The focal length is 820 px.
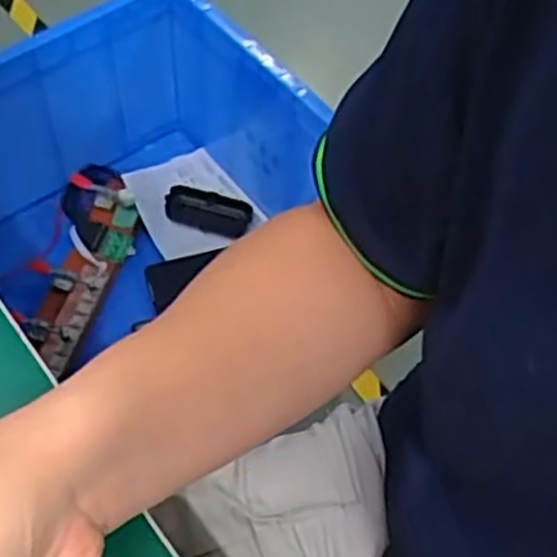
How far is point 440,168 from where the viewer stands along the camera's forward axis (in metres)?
0.333

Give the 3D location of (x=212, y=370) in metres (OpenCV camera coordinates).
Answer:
(-0.026, 0.036, 0.326)

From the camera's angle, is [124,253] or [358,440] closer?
[358,440]

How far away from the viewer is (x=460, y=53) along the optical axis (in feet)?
0.989

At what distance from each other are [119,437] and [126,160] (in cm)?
91.1

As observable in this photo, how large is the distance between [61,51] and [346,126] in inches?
26.19

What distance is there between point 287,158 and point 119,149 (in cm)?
26.2

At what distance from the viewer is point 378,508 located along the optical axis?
0.529 metres

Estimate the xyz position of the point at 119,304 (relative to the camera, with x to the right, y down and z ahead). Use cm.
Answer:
(-19.5, 3.2, 100.7)

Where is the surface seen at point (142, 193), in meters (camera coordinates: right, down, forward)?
(-0.173, -0.108, 1.058)

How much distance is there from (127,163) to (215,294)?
0.836 m

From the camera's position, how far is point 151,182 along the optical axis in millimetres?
1073

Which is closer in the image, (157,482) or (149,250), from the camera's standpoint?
(157,482)

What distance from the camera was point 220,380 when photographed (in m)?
0.326

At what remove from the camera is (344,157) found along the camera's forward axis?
1.300ft

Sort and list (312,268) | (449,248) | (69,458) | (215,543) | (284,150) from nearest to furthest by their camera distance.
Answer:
(69,458) < (449,248) < (312,268) < (215,543) < (284,150)

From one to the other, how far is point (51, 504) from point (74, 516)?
0.047 feet

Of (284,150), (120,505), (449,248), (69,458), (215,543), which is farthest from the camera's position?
(284,150)

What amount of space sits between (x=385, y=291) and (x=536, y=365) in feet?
0.442

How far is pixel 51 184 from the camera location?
108.4 centimetres

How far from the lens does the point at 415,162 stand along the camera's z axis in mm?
352

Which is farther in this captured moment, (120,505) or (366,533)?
(366,533)

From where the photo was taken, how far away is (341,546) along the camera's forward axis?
520mm
